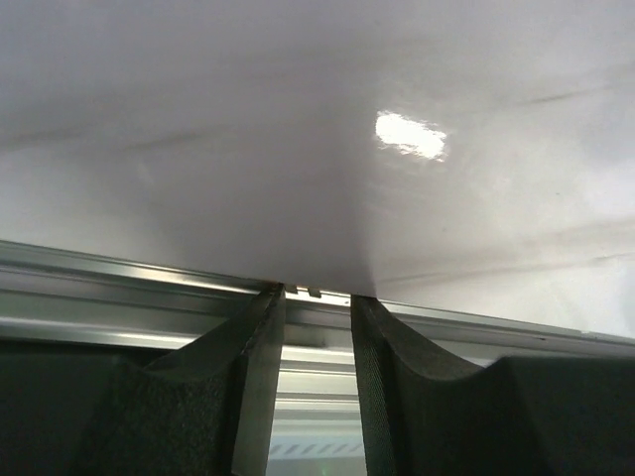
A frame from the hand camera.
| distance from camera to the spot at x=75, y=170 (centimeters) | 8 |
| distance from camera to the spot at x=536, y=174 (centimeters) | 10 |
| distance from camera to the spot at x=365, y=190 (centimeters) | 9 |
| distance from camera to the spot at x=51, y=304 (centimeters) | 12 |
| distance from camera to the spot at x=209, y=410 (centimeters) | 7 |
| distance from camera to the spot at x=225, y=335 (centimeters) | 9 |
